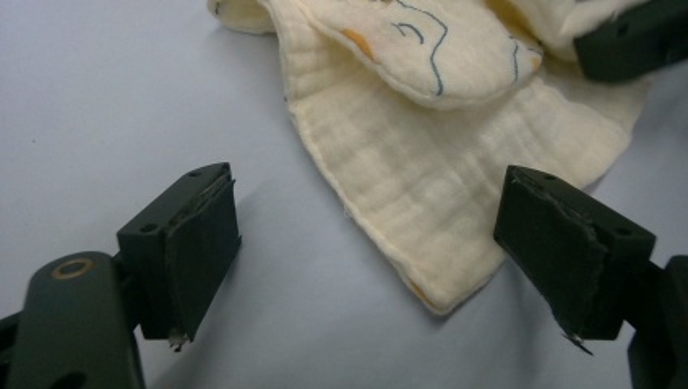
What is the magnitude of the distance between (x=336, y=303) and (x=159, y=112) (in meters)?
0.09

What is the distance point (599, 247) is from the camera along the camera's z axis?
5.8 cm

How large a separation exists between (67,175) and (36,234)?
1.9 cm

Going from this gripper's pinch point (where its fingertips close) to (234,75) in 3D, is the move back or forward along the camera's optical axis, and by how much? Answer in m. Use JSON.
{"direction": "forward", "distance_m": 0.022}

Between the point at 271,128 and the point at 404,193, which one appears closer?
the point at 404,193

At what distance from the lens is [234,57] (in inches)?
5.24

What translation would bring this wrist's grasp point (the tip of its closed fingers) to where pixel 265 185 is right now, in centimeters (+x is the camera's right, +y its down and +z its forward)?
(-2.9, 0.2, 0.2)

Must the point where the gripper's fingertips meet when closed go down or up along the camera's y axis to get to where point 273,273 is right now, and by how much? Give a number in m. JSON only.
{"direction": "down", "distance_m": 0.026}

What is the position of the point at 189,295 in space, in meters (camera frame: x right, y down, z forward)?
(-0.030, 0.019, 0.067)

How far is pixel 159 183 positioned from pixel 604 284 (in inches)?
4.47

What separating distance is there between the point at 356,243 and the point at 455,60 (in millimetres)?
56

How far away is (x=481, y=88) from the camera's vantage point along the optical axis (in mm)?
89

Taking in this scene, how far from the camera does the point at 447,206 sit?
92 mm

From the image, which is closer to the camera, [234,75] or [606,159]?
[606,159]

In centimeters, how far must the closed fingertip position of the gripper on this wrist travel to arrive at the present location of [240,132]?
4.4

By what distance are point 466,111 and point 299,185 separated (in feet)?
0.18

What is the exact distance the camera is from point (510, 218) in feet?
0.27

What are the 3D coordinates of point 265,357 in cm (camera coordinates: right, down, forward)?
(-2.0, 4.1, 8.7)

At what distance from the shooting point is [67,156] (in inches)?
4.38

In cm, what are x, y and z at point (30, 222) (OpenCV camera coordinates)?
(-9.1, 0.8, 10.1)

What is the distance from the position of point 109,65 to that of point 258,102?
0.194ft

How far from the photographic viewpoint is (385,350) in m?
0.09

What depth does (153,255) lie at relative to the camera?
0.198 feet

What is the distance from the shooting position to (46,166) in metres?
0.11
